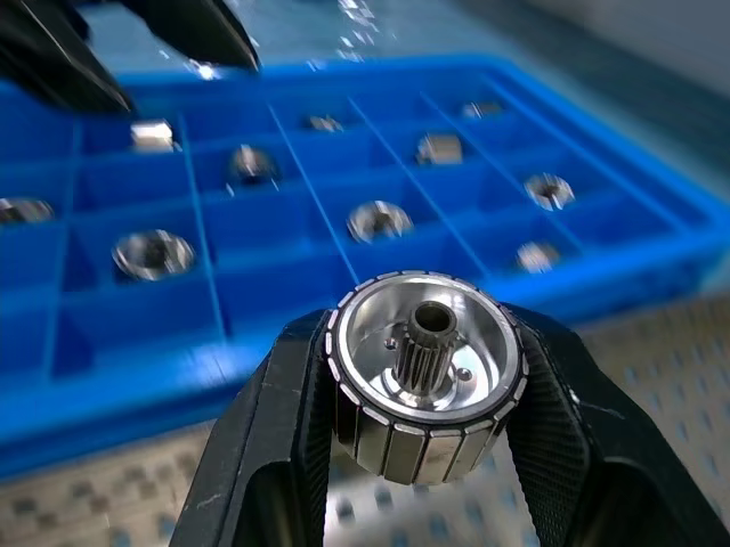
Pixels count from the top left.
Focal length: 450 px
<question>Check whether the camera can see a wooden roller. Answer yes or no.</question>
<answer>No.</answer>
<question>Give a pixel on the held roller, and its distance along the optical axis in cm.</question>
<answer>424,382, 7.5 cm</answer>
